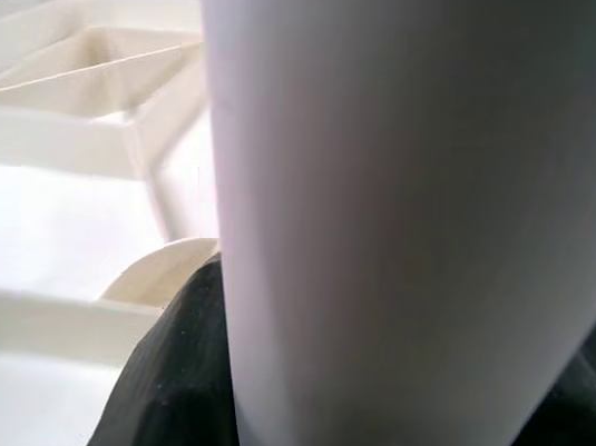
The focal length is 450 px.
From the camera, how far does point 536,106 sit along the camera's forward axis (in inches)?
1.78

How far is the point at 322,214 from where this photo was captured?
5.5 centimetres

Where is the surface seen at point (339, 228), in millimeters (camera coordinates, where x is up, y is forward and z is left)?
(-1, 55, -5)

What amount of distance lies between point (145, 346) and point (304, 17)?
0.047m

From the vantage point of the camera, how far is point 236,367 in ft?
0.200

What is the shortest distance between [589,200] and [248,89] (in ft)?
0.135

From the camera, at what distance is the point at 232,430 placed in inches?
2.40

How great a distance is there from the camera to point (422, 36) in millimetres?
44

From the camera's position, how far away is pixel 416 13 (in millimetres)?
43

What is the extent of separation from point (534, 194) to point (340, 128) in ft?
0.076

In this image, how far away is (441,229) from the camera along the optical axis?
53 millimetres

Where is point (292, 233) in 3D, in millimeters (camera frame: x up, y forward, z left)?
(-1, 57, 1)

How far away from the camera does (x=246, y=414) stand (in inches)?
2.42

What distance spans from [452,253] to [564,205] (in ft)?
0.044

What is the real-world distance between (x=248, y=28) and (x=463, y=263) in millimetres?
37

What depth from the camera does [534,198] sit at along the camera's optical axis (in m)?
0.050

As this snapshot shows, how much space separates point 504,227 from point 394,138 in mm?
17

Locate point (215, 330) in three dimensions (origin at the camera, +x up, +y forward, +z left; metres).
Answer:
(-0.015, 0.063, 0.011)
